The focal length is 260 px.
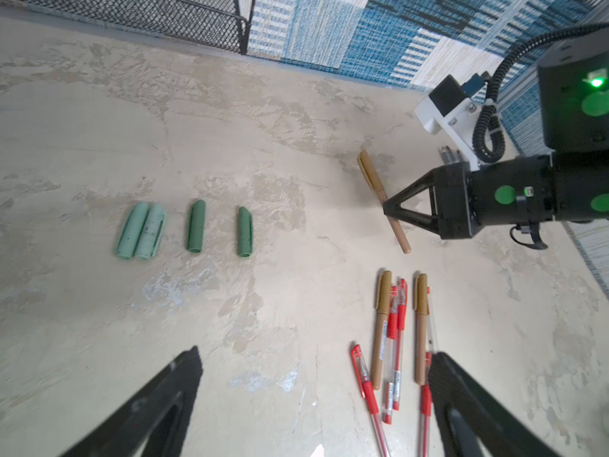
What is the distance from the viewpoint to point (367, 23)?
1.564 feet

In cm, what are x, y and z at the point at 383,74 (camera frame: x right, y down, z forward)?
(18.8, -33.9, 58.5)

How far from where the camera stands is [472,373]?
354mm

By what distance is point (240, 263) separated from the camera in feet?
0.998

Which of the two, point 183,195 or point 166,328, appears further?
point 183,195

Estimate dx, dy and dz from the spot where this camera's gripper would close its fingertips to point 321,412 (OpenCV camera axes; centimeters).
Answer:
(1.6, 13.2, 17.8)

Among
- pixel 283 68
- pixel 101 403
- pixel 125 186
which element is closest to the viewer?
pixel 101 403

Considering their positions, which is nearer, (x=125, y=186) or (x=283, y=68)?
(x=125, y=186)

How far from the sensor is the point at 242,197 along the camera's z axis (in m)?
0.338

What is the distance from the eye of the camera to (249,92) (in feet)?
1.358

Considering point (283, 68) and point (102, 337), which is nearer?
point (102, 337)

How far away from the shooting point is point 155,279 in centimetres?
26.9

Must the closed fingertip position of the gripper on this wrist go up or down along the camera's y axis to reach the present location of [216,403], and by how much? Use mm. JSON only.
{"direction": "down", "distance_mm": 104}

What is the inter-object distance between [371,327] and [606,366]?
0.504 m

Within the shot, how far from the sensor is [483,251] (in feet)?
1.519

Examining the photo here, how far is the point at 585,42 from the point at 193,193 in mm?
373

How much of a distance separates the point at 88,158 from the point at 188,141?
106mm

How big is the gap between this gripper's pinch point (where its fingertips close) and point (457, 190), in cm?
20.7

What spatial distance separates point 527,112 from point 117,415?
1.006m

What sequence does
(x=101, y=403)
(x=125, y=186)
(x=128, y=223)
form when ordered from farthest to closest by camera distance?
(x=125, y=186) → (x=128, y=223) → (x=101, y=403)

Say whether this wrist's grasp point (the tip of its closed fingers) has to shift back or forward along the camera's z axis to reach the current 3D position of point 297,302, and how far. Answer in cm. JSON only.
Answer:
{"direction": "forward", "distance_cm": 21.4}

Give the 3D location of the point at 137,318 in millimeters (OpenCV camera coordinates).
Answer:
(-157, 79, 252)

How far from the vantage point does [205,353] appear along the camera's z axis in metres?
0.259

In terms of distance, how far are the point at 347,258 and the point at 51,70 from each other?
0.428m

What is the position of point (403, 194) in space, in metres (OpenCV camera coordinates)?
(0.114, -0.037, 0.289)

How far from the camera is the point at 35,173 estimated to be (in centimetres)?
27.0

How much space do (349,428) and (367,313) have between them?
11.6 centimetres
